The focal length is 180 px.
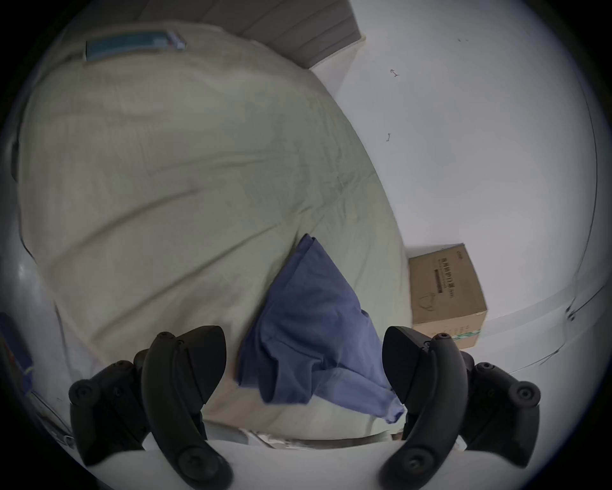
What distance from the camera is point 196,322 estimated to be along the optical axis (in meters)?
0.098

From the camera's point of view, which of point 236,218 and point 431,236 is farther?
point 431,236

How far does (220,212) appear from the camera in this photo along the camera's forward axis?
135mm

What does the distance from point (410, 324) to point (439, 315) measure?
18.5 cm

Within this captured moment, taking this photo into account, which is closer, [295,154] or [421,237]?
[295,154]

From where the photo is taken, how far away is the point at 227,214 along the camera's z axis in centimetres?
14.0

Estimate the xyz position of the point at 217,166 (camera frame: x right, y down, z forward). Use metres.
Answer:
(-0.080, -0.072, 0.142)

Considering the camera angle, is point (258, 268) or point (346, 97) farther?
point (346, 97)

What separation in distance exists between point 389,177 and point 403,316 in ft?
2.643

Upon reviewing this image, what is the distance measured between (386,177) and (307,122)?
0.838 meters

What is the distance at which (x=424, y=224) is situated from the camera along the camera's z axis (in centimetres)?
109.6

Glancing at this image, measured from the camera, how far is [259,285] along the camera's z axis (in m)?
0.151

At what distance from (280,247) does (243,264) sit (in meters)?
0.051

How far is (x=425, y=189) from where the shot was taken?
3.129 feet

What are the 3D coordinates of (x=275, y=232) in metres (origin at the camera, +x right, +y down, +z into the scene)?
(-0.031, -0.014, 0.184)

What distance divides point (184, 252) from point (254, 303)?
0.070m

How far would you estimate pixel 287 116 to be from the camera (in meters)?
0.282

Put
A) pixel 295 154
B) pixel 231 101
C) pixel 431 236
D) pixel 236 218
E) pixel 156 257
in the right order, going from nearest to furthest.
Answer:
pixel 156 257 → pixel 236 218 → pixel 231 101 → pixel 295 154 → pixel 431 236

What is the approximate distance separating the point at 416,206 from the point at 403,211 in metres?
0.101

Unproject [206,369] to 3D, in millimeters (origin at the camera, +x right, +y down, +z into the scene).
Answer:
(-47, 59, 64)

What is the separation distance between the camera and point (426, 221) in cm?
107.9

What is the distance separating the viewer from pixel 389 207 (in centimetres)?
103.3

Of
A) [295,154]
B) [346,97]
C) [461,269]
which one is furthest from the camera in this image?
[461,269]
